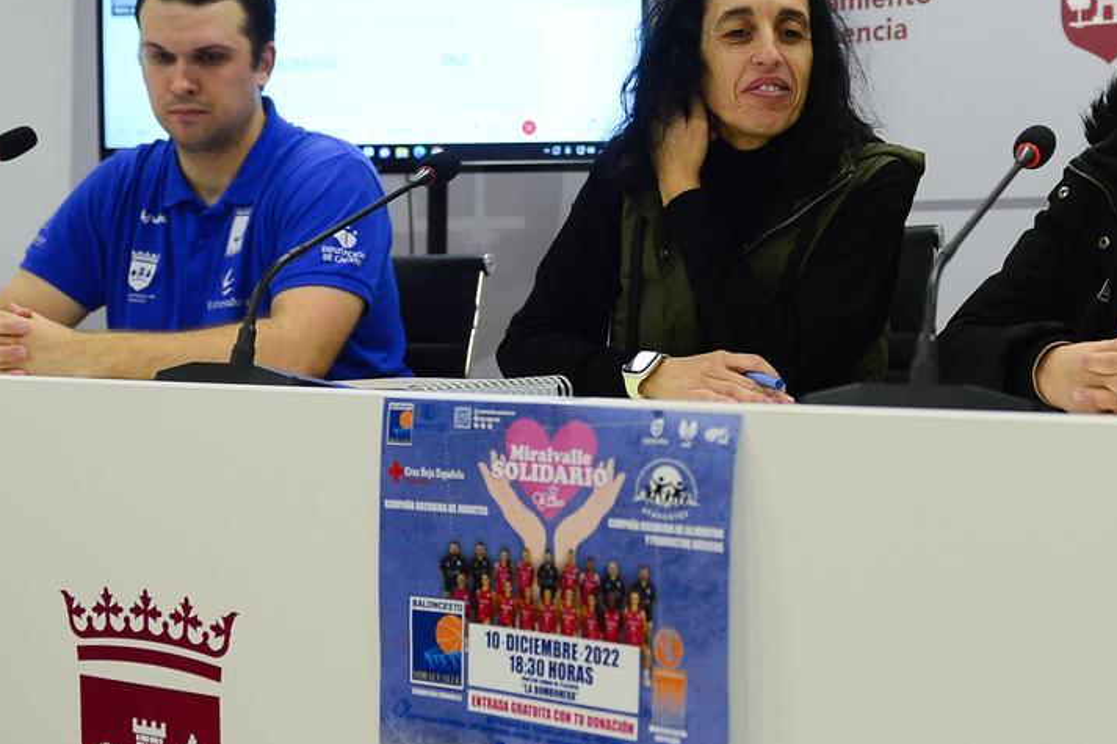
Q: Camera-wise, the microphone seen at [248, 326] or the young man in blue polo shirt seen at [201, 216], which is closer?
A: The microphone.
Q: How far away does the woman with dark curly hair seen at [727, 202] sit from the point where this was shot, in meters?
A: Approximately 2.83 m.
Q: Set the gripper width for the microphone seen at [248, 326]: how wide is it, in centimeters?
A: Approximately 11 cm.
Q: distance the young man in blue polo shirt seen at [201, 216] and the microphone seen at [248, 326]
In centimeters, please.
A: Approximately 111 cm.
